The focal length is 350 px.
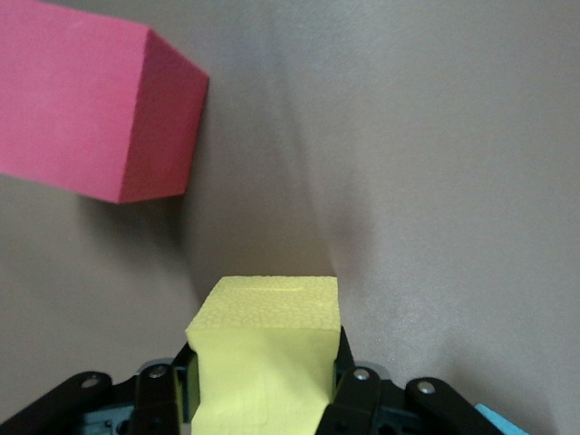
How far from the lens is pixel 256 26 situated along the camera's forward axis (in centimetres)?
16.4

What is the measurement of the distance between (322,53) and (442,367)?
0.168 meters

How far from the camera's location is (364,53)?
0.531 feet

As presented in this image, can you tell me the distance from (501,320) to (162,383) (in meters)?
0.160

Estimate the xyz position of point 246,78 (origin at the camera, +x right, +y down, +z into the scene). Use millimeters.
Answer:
(-22, -68, 168)

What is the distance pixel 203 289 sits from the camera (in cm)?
18.5

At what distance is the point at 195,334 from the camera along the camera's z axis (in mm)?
122

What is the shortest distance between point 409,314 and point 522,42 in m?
0.137

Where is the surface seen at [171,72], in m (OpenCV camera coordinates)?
(-0.046, -0.057, 0.132)

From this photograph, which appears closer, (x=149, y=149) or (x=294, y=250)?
(x=149, y=149)

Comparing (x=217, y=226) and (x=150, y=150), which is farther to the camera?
(x=217, y=226)

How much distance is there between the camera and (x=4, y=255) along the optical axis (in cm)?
19.1

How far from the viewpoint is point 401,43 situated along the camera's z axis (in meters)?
0.160

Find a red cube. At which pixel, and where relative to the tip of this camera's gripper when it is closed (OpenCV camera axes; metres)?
(91,99), offset (-0.056, -0.102, -0.050)

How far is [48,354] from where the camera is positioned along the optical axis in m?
0.199

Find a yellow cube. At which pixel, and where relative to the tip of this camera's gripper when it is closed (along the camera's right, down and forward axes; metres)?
(266, 350), offset (0.002, -0.018, -0.045)

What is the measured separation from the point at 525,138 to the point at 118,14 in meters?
0.202

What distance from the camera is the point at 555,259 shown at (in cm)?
16.9
